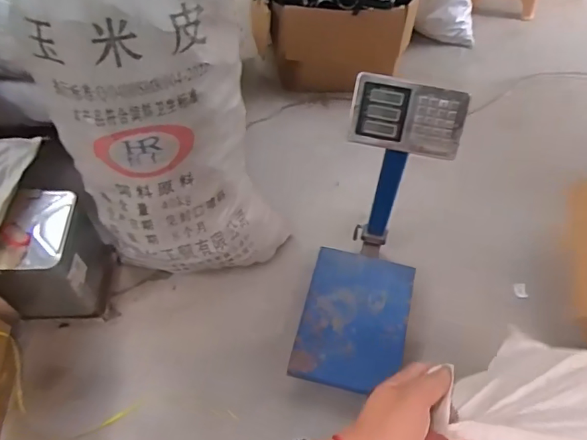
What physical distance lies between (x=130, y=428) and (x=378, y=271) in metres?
0.824

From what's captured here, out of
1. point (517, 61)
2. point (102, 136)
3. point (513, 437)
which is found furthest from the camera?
point (517, 61)

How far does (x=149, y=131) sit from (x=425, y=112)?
597 millimetres

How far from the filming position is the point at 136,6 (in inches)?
35.62

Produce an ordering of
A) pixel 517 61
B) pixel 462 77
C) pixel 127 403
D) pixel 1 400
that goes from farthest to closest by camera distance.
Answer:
pixel 517 61
pixel 462 77
pixel 127 403
pixel 1 400

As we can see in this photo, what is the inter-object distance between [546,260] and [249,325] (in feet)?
3.101

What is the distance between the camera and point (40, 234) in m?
1.196

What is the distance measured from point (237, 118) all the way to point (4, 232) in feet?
2.040

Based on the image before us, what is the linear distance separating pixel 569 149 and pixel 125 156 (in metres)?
1.900

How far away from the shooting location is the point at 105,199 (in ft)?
3.935

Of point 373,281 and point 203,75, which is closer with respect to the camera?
point 203,75

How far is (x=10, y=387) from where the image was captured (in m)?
1.260

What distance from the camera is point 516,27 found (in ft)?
8.007

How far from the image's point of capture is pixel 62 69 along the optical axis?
96.8 centimetres

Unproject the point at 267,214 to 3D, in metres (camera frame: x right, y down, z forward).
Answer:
(-0.078, -0.017, 1.455)

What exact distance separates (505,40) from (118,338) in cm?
231.9

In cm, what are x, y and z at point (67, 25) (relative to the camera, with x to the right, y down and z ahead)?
(-41.4, -35.8, 89.7)

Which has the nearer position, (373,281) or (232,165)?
(232,165)

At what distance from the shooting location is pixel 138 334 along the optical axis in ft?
4.822

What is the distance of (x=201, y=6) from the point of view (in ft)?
3.210

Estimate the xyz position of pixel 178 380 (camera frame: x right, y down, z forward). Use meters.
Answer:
(-0.334, 0.465, 1.408)

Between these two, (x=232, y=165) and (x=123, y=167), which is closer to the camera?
(x=123, y=167)

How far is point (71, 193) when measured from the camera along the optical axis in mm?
1294
